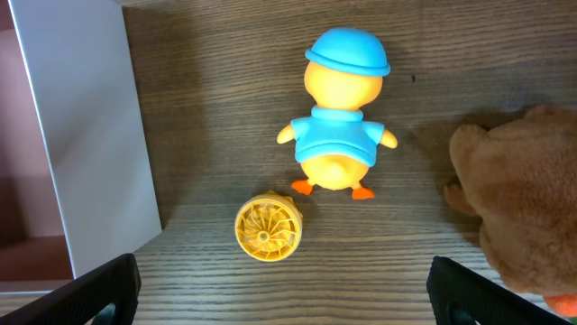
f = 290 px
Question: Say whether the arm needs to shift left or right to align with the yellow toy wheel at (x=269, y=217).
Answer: left

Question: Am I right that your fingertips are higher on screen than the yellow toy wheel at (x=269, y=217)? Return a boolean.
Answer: false

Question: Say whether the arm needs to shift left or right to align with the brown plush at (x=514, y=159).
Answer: right

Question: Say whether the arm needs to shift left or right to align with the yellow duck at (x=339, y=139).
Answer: right

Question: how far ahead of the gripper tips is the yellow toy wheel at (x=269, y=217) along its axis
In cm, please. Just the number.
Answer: 11.0

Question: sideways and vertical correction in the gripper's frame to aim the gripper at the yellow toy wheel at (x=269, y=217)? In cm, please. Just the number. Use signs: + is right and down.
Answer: [-1.3, 5.8]

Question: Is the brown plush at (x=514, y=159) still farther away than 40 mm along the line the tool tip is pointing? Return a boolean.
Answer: true

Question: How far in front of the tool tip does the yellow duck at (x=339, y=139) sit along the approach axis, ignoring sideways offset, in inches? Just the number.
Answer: 3.9

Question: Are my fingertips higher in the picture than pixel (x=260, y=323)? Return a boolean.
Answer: true

